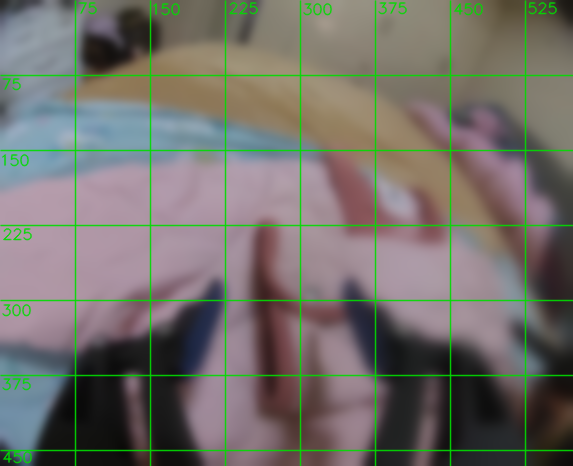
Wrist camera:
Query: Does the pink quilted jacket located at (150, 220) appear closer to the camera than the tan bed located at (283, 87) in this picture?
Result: yes
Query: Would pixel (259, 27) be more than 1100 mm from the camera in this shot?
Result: yes
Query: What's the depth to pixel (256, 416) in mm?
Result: around 118 mm
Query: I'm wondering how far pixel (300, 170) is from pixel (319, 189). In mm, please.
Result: around 35 mm
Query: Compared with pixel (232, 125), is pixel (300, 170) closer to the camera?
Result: yes
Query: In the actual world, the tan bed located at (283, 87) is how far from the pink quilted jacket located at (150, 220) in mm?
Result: around 658 mm
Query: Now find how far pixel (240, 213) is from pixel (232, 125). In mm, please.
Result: around 220 mm
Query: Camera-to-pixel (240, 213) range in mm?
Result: around 214 mm
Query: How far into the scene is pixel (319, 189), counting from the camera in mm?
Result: around 275 mm
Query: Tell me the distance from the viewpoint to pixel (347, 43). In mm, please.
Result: around 1701 mm
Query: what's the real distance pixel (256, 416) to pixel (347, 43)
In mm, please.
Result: around 2625 mm
